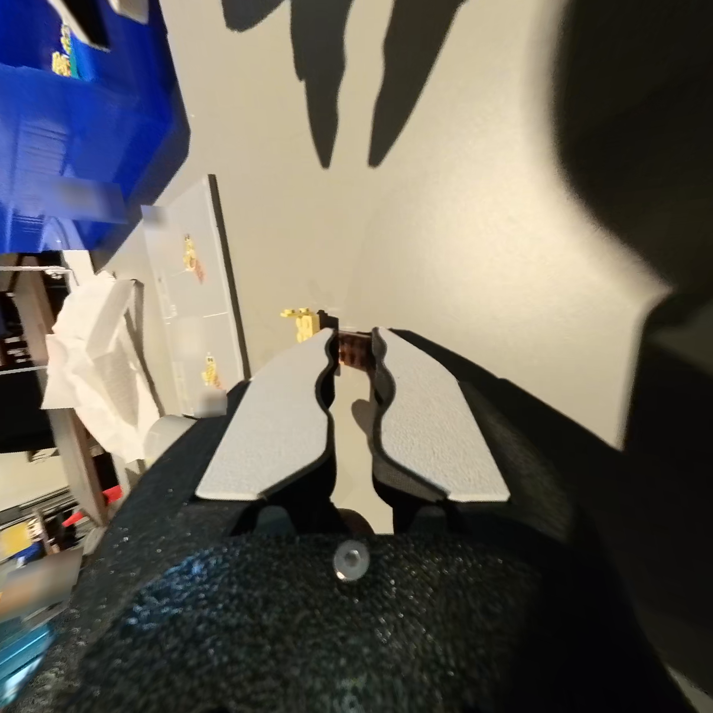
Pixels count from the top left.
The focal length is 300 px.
Q: For this image, determine the depth of the spot at pixel <341, 415>. Give it in inches. Answer in JSON.
A: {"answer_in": 6.8}
Q: what depth is the spot at pixel <701, 692> at
Give it in inches. Answer in JSON.
A: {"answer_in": 3.8}
Q: How far off is the spot at pixel <527, 191> from the spot at pixel <135, 491>? Give it in inches. Answer in JSON.
A: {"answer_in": 5.4}
